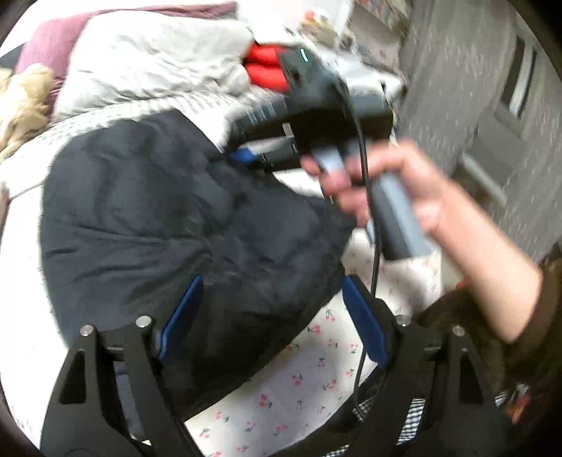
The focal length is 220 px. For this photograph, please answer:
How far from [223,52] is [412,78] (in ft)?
6.553

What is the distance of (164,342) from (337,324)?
283mm

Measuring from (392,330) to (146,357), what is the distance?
94 millimetres

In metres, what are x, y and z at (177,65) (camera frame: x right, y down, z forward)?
(-0.400, -0.651, 0.622)

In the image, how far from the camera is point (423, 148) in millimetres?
1717

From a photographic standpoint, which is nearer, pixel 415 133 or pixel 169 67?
pixel 169 67

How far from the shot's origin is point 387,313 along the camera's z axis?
0.268 feet

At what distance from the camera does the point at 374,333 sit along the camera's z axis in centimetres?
7.7

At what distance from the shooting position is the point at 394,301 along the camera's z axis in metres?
0.325

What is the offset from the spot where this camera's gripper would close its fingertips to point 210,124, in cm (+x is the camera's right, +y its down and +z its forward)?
(-19.7, -34.0, 44.7)

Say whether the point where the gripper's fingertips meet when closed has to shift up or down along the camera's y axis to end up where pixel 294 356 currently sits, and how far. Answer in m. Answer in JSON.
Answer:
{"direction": "down", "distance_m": 0.138}

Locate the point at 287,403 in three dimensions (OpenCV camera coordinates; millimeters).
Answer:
(14, 221, 202)

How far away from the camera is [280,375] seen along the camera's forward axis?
22.8 cm

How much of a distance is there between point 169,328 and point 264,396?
0.215 meters

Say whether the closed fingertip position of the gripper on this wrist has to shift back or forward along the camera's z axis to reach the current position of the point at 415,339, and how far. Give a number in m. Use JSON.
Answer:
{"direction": "back", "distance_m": 0.067}

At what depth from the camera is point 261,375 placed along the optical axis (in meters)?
0.224

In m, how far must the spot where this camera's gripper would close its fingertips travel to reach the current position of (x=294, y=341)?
0.182

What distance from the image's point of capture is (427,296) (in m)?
0.349

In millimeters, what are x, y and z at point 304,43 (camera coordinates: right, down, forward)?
(157, -1002, 856)

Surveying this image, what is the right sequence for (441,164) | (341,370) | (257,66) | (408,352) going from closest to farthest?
(408,352) → (341,370) → (257,66) → (441,164)

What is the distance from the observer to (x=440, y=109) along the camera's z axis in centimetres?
140.0

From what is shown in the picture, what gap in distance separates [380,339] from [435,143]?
7.603 ft

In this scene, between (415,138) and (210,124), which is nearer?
(210,124)

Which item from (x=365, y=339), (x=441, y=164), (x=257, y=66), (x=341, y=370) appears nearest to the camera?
(x=365, y=339)

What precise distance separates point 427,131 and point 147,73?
7.558 feet

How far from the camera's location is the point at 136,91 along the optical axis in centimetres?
52.1
